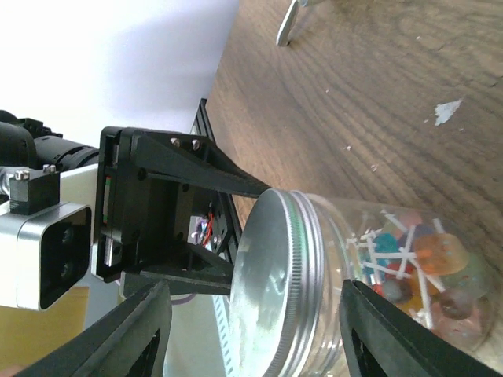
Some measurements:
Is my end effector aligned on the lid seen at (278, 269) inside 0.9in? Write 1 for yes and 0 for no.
1
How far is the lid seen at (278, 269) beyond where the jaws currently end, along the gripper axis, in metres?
0.020
